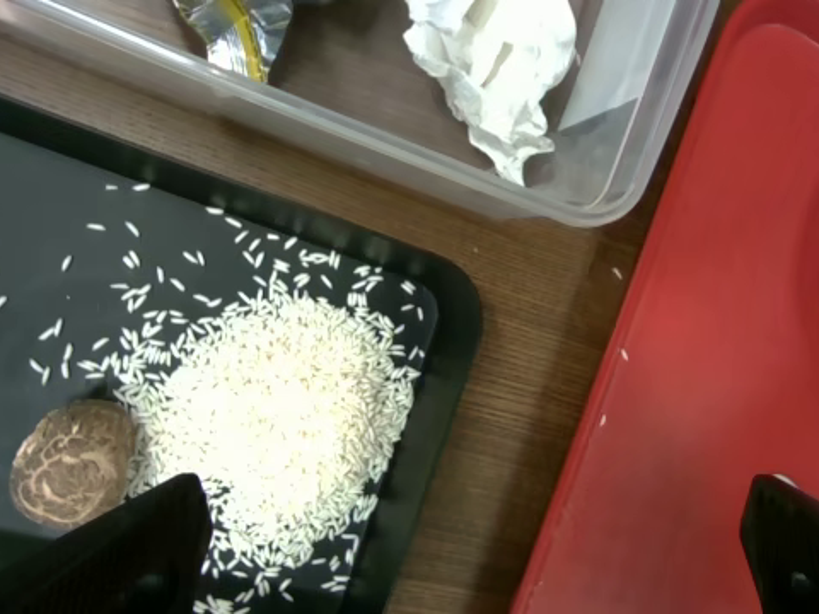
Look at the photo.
(1) If the hand keeps moving straight where it points, how far until the fingertips are level with the black tray at (38, 229) in millimeters?
Solution: 132
(2) L/R offset to the black tray at (38, 229) from the tips in millimeters?
Solution: 170 to the left
(3) the move, not forward, that aims the claw at the shiny yellow snack wrapper in millimeters?
Solution: 91 to the left and 77 up
(4) vertical distance from gripper axis to the black tray at (38, 229) (tool frame) in millimeters?
Solution: 7 up
(5) How far does the hand need to go straight ahead to be even with the shiny yellow snack wrapper in millimeters?
Solution: 162
(6) How far must I translate sideways so my jaws align with the red tray at (727, 401) in millimeters?
Solution: 133 to the right
